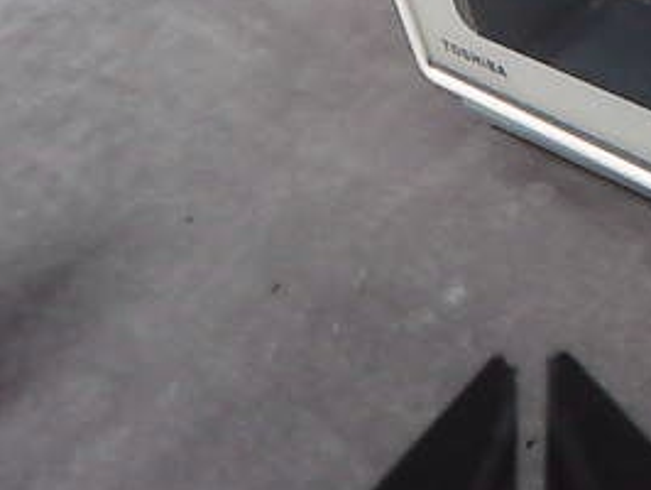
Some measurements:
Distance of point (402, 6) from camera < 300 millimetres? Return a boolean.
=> False
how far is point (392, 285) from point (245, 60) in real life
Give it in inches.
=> Roughly 8.2 inches
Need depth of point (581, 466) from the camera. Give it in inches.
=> Roughly 3.7 inches
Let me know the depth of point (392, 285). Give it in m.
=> Roughly 0.476 metres
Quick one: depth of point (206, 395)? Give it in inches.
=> Roughly 18.6 inches
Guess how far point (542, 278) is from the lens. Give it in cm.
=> Roughly 45.0 centimetres
